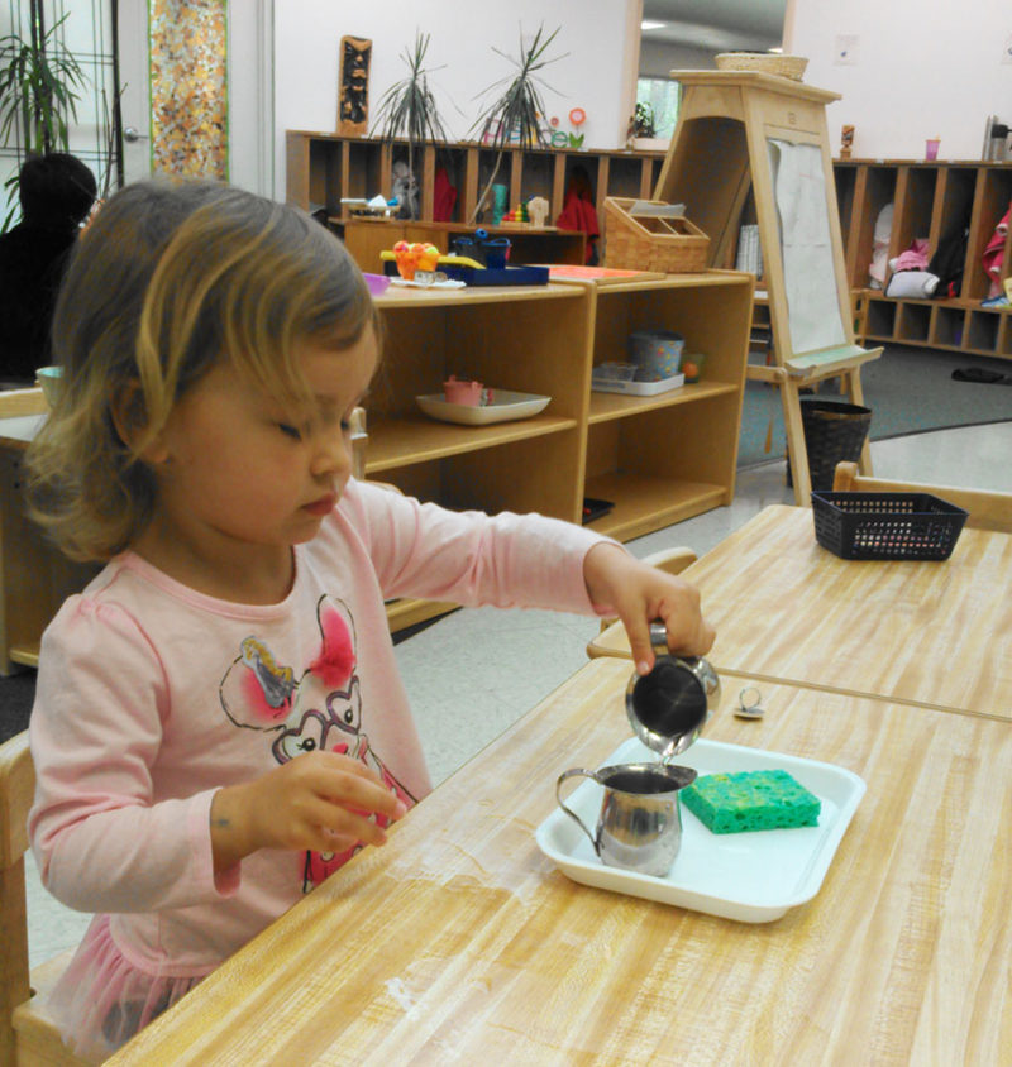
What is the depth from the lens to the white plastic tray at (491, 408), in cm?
340.2
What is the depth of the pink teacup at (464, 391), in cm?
343.0
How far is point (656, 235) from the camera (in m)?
4.062
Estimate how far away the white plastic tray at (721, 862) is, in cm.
87.3
